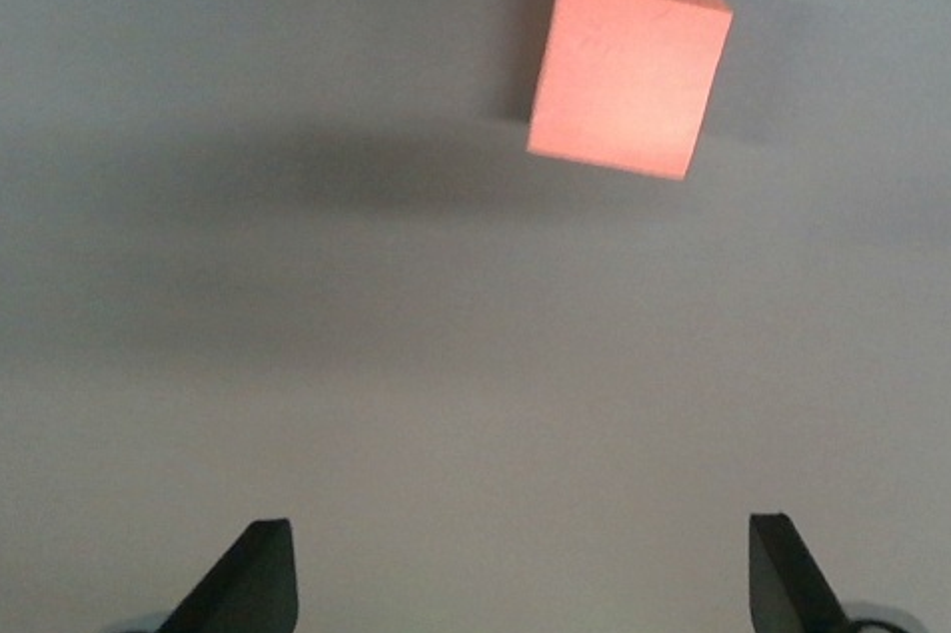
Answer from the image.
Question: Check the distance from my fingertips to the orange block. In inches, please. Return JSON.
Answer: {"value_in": 6.5}

